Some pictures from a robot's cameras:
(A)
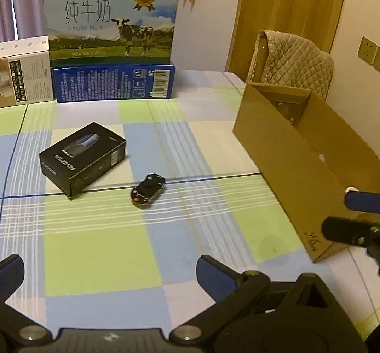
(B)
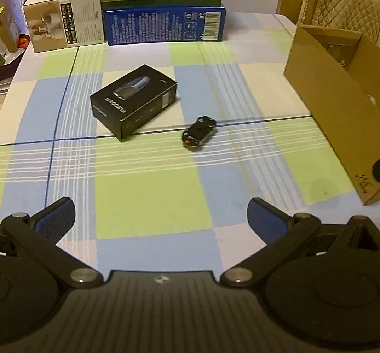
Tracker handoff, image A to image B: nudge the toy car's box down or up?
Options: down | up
up
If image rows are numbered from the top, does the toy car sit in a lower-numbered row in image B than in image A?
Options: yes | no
yes
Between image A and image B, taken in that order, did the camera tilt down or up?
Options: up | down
down
